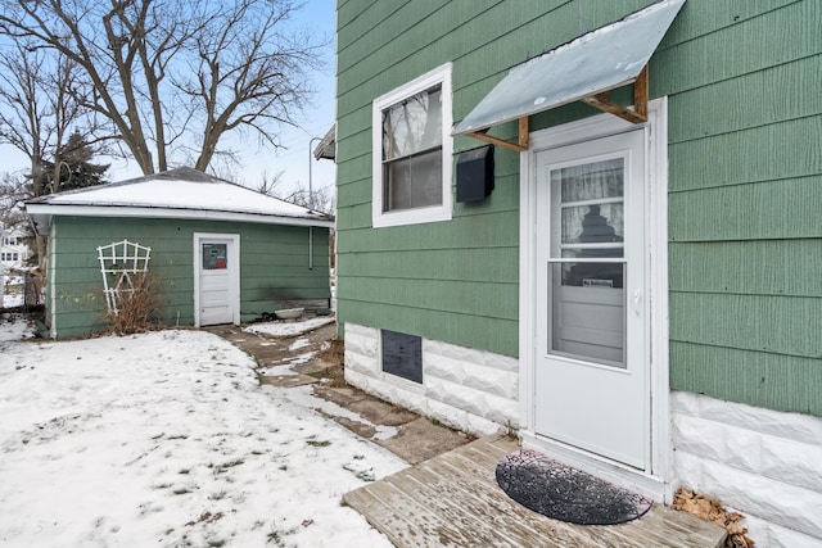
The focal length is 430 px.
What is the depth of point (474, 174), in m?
2.896
